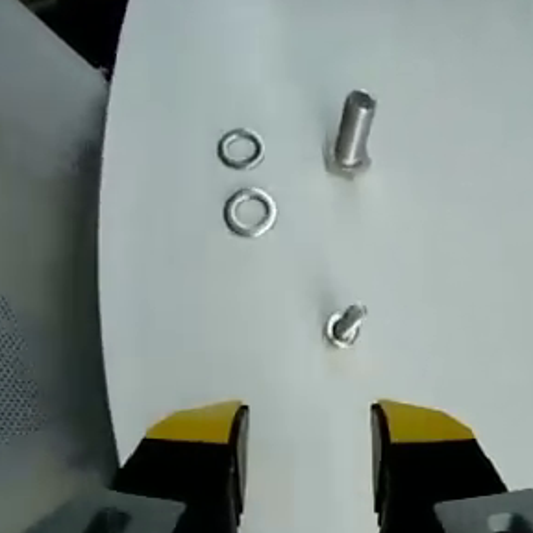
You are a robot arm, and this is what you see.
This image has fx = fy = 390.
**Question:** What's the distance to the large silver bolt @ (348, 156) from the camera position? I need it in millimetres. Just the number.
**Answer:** 265

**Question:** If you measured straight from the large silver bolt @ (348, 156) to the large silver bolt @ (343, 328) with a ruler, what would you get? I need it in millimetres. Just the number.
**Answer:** 118

